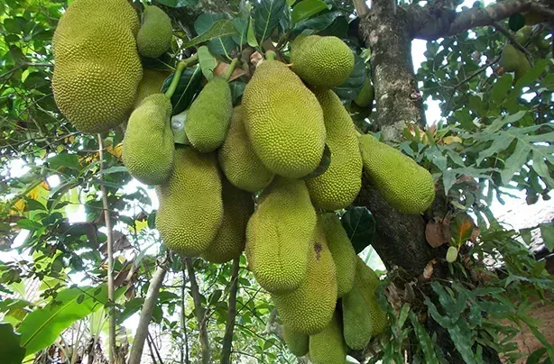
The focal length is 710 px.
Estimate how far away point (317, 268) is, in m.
2.106
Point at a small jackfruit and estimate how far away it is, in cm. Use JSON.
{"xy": [341, 158], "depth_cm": 212.6}
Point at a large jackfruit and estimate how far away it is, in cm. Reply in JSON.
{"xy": [283, 121], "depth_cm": 191.3}
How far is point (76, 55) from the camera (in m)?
2.091
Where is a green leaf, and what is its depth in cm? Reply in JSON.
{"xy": [59, 316], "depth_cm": 361.2}
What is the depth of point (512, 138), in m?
2.393
